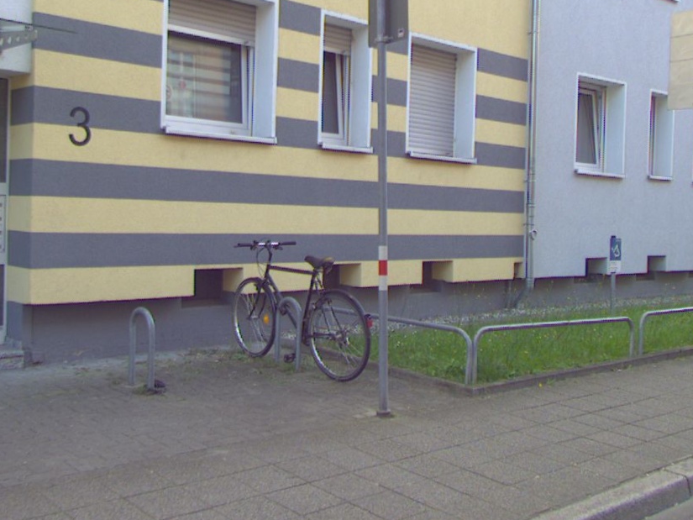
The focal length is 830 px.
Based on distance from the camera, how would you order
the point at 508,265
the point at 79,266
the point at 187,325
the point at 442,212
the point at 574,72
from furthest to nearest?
1. the point at 574,72
2. the point at 508,265
3. the point at 442,212
4. the point at 187,325
5. the point at 79,266

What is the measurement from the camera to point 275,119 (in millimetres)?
8058

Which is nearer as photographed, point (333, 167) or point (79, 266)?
point (79, 266)

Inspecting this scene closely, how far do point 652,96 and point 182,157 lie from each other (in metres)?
8.46

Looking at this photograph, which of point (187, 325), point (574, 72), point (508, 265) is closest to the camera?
point (187, 325)

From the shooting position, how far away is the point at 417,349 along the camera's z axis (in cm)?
757

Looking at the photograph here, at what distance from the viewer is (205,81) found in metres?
8.03

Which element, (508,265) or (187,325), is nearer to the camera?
(187,325)

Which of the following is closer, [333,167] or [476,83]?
[333,167]

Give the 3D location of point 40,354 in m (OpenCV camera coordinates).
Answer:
(-2.47, 0.73, 6.61)

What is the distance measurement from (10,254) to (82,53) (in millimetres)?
1687

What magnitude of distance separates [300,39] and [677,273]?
859 centimetres

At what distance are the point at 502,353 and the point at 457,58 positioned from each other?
4.32 metres

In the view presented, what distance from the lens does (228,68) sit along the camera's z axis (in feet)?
27.6

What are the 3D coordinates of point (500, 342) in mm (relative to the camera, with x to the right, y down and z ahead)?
(1363, 701, 7589)

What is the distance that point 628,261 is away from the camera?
504 inches

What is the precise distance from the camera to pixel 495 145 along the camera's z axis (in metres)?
10.6

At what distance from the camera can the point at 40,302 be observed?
660cm

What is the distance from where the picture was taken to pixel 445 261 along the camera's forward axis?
1027 cm

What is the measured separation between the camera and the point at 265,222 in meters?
8.03

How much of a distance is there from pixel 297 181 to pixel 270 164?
0.37 metres

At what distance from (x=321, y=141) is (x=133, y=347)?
10.6ft

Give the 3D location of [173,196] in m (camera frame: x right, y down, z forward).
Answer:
(-1.53, -0.54, 7.26)
